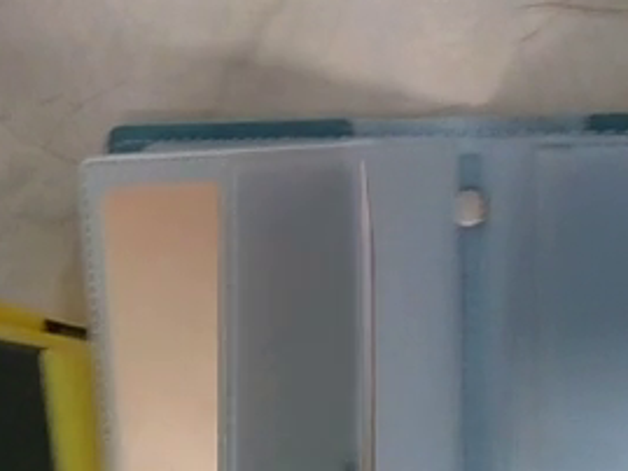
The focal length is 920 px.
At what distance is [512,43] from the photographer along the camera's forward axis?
0.15 metres

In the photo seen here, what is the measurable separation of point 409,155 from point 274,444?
2.04 inches

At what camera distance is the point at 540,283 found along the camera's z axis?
151mm

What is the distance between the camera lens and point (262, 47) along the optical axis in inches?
6.94

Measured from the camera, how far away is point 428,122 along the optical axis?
6.28 inches

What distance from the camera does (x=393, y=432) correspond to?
15.3 centimetres

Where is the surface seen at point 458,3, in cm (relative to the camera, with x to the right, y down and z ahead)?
(2.4, -3.8, 15.4)

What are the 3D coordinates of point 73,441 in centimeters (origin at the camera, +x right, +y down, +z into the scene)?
(-4.1, 3.6, 15.9)

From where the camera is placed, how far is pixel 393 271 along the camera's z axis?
0.495ft

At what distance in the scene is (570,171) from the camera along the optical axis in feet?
0.48

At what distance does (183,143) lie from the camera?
190 millimetres

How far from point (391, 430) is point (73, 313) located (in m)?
0.09

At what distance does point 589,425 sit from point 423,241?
0.04 metres

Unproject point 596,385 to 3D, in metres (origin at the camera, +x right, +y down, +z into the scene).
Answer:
(0.047, 0.025, 0.148)

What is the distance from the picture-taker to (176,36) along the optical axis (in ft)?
0.61
